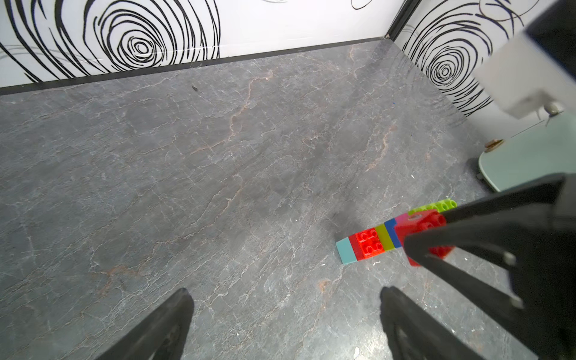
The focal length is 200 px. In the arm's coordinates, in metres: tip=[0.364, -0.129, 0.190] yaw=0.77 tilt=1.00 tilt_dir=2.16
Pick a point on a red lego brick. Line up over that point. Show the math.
Red lego brick: pixel (364, 241)
Spot straight below the gripper: (248, 298)
Gap right in the picture ≈ 0.140 m
Gap up in the picture ≈ 0.059 m
Picture right, in the arm's axes = (cos(yaw), sin(yaw)) = (cos(0.77), sin(0.77)) = (0.718, 0.696)
Picture up, in the arm's axes = (-sin(yaw), cos(yaw)) = (-0.696, 0.718)
Move = gap right × picture right + gap up × picture up = 0.140 × (0.718, 0.696) + 0.059 × (-0.696, 0.718) = (0.059, 0.140) m
New position = tip + move = (0.364, -0.129) + (0.059, 0.140) = (0.423, 0.011) m
Distance to move = √(0.059² + 0.140²) = 0.152 m
Lined up before the move (within 0.02 m)? 0.152 ≥ 0.02, so no
